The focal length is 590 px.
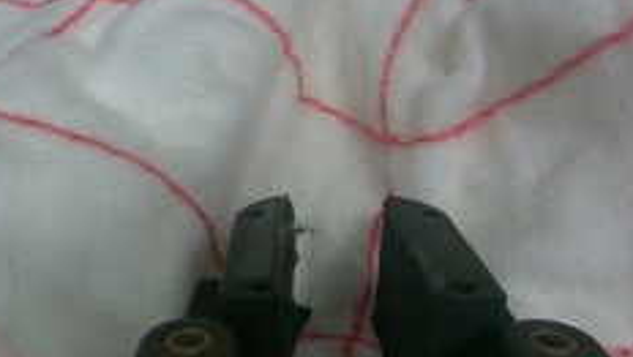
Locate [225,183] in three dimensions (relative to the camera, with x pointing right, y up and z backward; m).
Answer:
(-0.016, -0.001, -0.104)

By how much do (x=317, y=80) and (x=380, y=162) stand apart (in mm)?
25

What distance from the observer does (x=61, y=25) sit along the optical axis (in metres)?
0.134

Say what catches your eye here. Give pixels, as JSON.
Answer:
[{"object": "wrinkled cloth", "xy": [42, 107]}]

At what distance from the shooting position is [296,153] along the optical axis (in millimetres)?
114

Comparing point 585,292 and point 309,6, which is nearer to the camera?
point 585,292

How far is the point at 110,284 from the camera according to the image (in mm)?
92

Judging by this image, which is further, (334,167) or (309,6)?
(309,6)

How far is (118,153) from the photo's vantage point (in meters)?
0.100

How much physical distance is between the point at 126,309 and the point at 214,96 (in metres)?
0.043

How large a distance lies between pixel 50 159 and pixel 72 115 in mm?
10

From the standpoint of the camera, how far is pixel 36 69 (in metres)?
0.113

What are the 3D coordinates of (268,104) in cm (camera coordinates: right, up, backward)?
(-1.0, 1.4, -11.7)

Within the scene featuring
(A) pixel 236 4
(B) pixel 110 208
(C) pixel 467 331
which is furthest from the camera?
(A) pixel 236 4

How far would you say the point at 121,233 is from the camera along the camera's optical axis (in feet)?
0.310

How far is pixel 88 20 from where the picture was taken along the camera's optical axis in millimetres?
133

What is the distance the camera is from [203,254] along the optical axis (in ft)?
0.318
